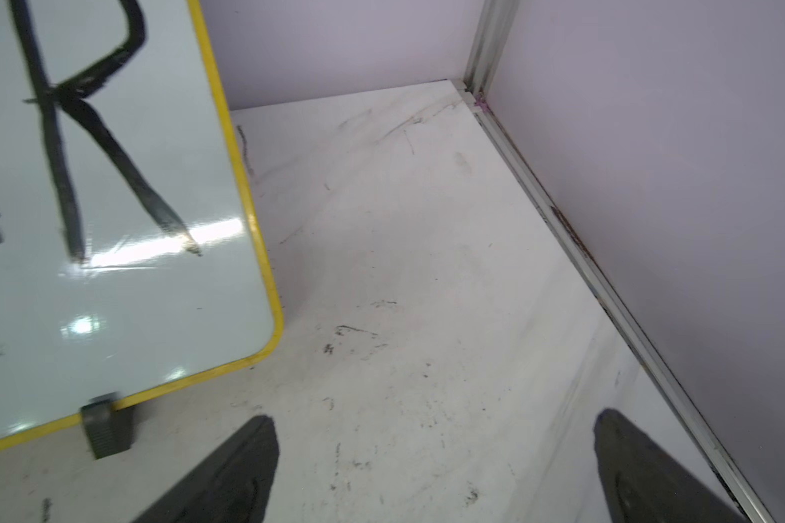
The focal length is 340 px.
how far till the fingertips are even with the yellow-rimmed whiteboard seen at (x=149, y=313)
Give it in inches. Roughly 3.9 in.
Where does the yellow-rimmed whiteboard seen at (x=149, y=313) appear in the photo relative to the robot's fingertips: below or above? Above.
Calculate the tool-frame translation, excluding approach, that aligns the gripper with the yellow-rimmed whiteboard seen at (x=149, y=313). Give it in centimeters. Left: 17.2 cm, down: 4.0 cm.
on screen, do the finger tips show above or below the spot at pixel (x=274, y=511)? Above.
